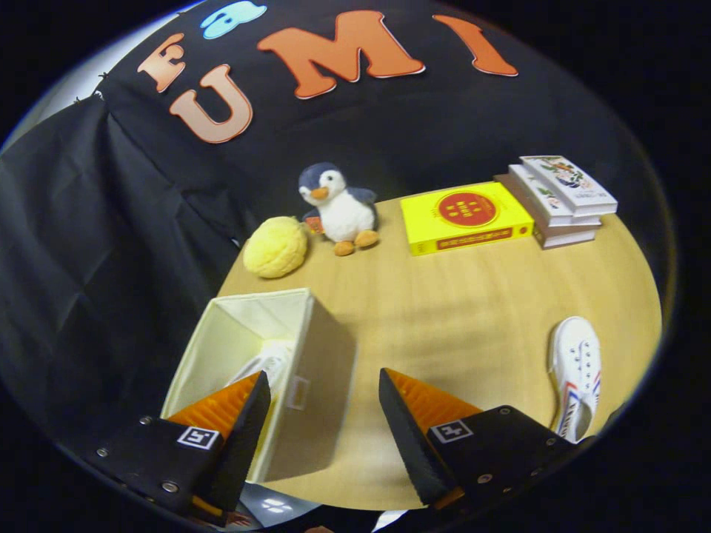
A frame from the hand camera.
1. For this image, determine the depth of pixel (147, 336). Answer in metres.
0.680 metres
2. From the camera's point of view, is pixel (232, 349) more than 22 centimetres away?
yes
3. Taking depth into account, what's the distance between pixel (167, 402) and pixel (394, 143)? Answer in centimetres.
78.2 centimetres
